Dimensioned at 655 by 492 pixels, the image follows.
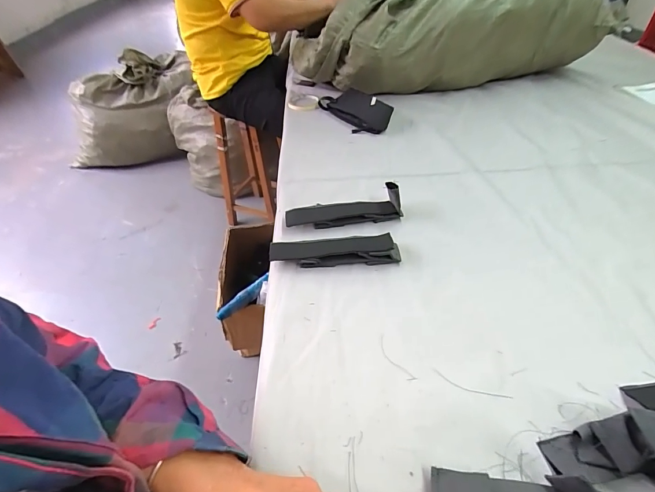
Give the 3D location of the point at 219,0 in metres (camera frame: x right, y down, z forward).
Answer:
(-0.324, -0.736, 1.093)

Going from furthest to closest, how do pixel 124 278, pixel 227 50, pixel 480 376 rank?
pixel 124 278
pixel 227 50
pixel 480 376

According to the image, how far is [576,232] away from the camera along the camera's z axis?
1.832ft

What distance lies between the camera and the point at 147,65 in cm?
216.8

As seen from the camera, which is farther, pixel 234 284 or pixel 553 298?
pixel 234 284

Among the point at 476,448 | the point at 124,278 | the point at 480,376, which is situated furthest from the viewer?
the point at 124,278

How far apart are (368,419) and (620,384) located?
0.936ft

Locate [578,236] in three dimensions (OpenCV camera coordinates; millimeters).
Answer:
(397, -14, 551)

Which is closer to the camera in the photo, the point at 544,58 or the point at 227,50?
the point at 544,58

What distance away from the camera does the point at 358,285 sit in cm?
50.9

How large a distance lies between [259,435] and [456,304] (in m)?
0.290

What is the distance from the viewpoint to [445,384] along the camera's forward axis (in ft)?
1.293

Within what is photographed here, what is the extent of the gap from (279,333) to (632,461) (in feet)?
1.241

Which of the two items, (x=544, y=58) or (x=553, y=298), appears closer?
(x=553, y=298)

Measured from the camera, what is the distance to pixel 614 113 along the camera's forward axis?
0.892m

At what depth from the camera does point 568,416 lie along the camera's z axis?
361 millimetres

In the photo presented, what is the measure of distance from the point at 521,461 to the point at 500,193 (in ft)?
1.515

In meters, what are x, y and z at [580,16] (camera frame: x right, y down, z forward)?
(0.689, -0.622, 0.960)

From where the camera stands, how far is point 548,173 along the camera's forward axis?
67.4 cm

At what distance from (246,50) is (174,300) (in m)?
0.981

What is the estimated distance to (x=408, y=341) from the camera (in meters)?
0.435

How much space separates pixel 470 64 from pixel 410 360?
0.905 meters

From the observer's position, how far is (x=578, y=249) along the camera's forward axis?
52.9 cm
